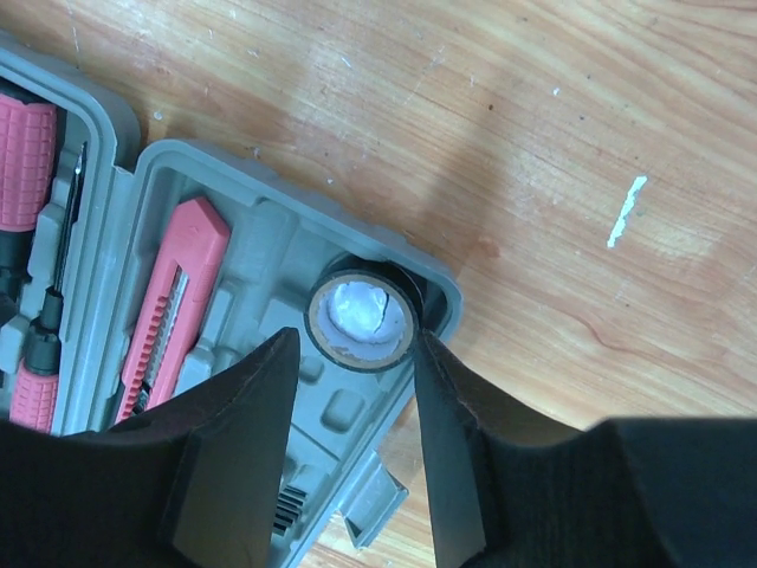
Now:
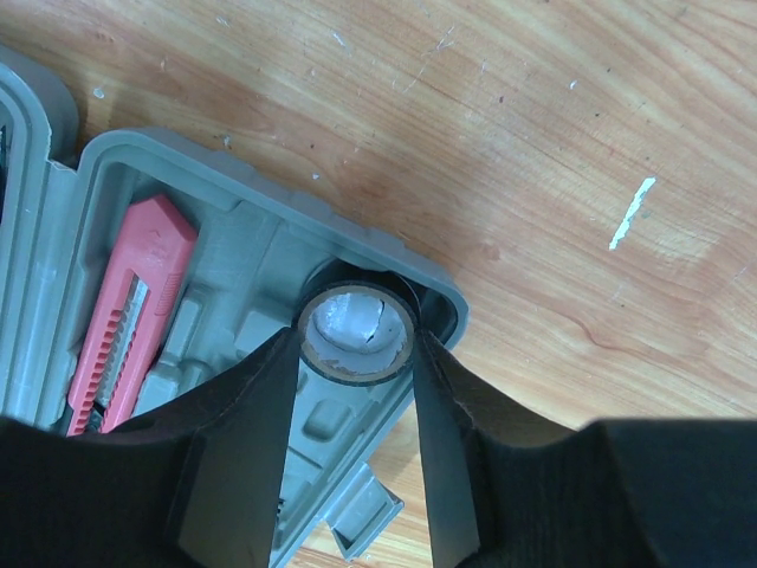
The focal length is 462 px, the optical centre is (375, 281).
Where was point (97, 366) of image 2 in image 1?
[145, 347]
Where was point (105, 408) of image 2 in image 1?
[151, 387]
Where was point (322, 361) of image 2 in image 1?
[331, 347]
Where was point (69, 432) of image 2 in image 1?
[121, 407]
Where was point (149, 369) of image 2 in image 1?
[188, 352]
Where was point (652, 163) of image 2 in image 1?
[641, 162]
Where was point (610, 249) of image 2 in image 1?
[609, 247]
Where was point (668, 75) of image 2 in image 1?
[648, 78]
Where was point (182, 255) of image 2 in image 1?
[216, 248]
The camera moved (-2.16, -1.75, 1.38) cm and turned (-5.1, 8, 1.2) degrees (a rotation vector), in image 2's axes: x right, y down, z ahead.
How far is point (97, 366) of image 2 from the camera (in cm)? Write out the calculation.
Match in image 1: (145, 347)
Lens distortion: small
Without the rotation = (145, 347) rotated by (5.1, -8, -1.2) degrees = (62, 315)
Disparity in y = 315 - 366 = -51 px
Pixels from centre = 315 - 281 = 34 px
Depth = (focal length * move down - pixels from centre * move ahead) / disparity = (462 * (-1.75) - 34 * 1.38) / (-51) = (-808.5 - 46.92) / (-51) = -855.42 / (-51) = 16.8 cm
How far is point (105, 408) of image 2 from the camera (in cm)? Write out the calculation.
Match in image 1: (151, 387)
Lens distortion: small
Without the rotation = (151, 387) rotated by (5.1, -8, -1.2) degrees = (72, 357)
Disparity in y = 357 - 408 = -51 px
Pixels from centre = 357 - 281 = 76 px
Depth = (focal length * move down - pixels from centre * move ahead) / disparity = (462 * (-1.75) - 76 * 1.38) / (-51) = (-808.5 - 104.88) / (-51) = -913.38 / (-51) = 17.9 cm
